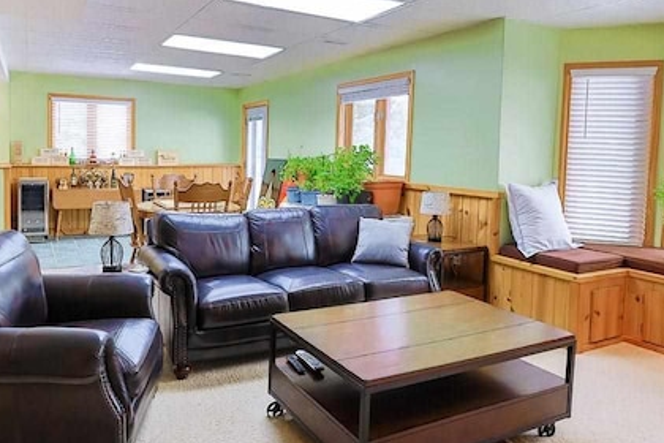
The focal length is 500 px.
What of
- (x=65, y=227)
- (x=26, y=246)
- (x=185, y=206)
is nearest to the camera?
(x=26, y=246)

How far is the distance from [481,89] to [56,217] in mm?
5812

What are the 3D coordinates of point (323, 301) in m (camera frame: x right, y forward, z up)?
(-0.07, 3.22, -0.50)

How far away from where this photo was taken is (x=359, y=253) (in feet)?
12.7

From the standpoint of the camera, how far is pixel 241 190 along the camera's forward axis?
18.8 feet

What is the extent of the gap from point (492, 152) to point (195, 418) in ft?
9.71

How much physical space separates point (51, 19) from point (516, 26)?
3.78m

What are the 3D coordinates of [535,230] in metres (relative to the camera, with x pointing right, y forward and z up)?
(1.48, 3.98, -0.05)

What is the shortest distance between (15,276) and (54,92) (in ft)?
18.9

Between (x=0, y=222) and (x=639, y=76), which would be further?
(x=0, y=222)

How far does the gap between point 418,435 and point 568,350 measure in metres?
0.90

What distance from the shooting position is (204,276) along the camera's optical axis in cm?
331

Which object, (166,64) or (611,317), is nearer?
(611,317)

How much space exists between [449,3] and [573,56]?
1330 millimetres

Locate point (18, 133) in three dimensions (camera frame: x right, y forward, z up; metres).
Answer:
(-4.54, 6.61, 1.26)

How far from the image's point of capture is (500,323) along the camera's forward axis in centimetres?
264

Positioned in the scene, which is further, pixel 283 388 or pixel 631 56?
pixel 631 56

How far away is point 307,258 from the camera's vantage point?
12.5 ft

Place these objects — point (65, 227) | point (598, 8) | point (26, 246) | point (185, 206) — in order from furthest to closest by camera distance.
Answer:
point (65, 227), point (185, 206), point (598, 8), point (26, 246)

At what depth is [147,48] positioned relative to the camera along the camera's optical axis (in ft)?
16.2

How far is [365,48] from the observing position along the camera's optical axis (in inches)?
197

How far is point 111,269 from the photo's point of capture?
3.39 meters

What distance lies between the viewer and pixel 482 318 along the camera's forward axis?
8.83 feet
